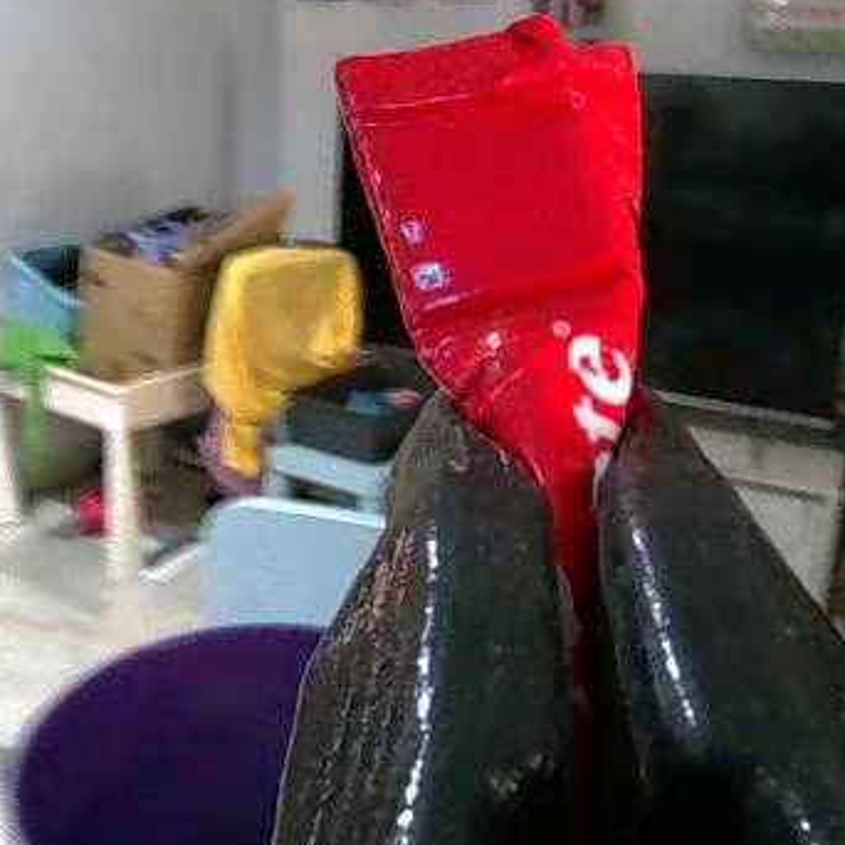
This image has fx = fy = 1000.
In reality, the red wrapper is 2.3 cm wide.
